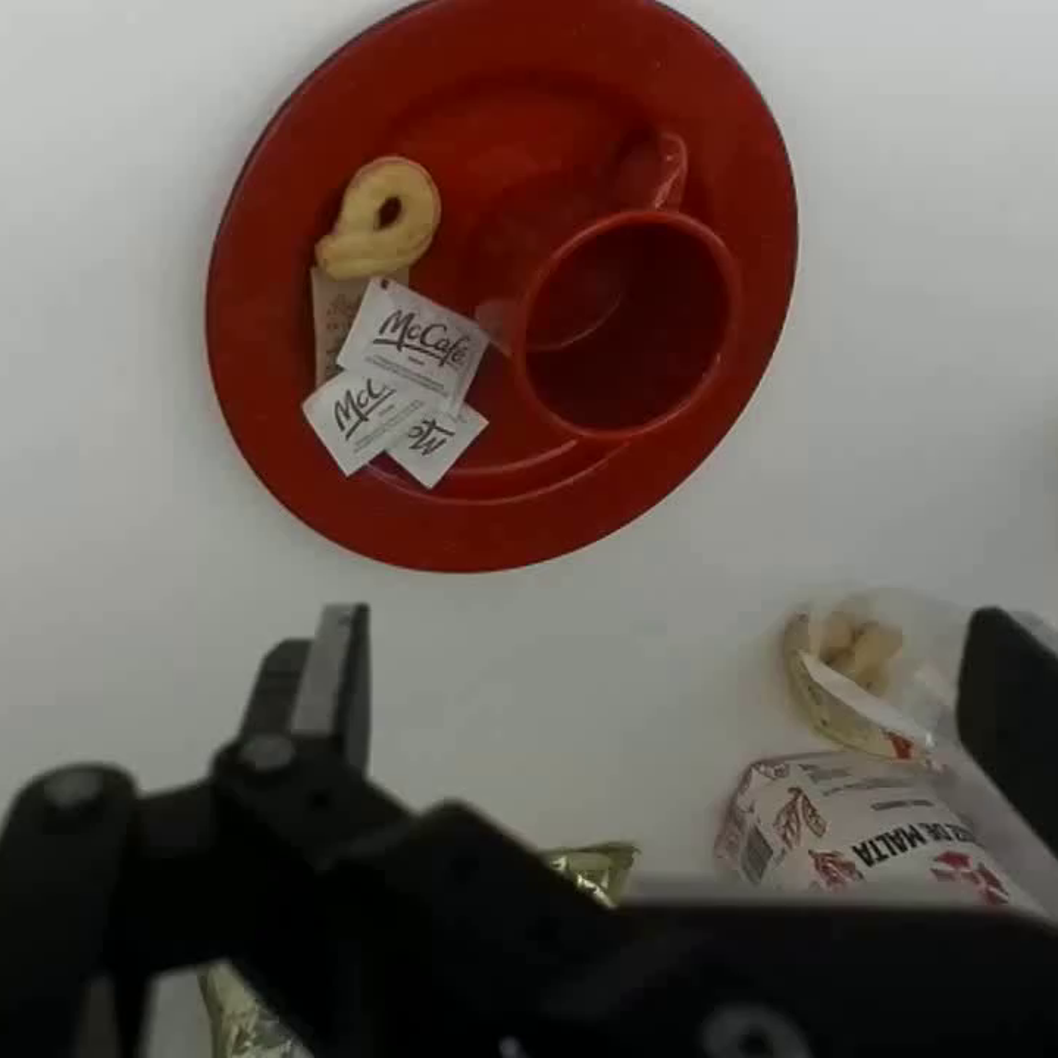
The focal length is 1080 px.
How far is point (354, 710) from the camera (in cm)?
13.3
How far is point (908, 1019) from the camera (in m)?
0.083
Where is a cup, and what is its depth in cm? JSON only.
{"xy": [626, 322], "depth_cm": 47.4}
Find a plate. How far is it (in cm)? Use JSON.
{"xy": [485, 538], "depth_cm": 52.9}
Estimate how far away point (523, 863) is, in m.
0.092
